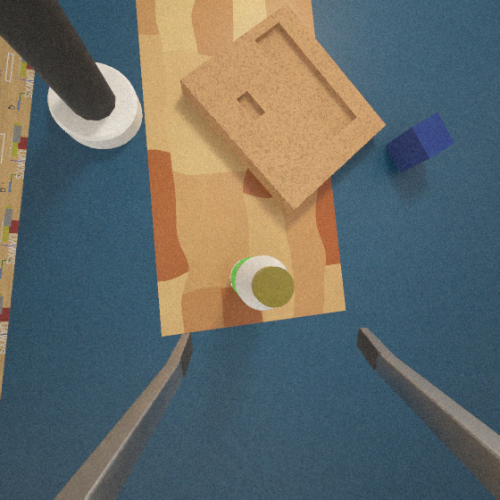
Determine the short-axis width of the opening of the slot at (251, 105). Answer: 1.8 centimeters
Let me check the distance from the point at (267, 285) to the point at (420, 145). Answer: 28.0 centimeters
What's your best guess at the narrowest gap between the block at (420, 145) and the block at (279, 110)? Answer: 2.2 centimeters
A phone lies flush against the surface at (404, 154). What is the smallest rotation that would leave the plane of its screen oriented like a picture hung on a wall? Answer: 0 degrees
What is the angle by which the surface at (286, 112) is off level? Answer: 0 degrees
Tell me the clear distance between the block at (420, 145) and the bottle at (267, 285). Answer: 24.0 centimeters
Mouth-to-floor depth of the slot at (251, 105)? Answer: 0.6 centimeters
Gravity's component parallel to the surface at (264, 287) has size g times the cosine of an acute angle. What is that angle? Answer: 90 degrees
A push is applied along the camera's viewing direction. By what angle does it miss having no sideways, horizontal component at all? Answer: 10 degrees
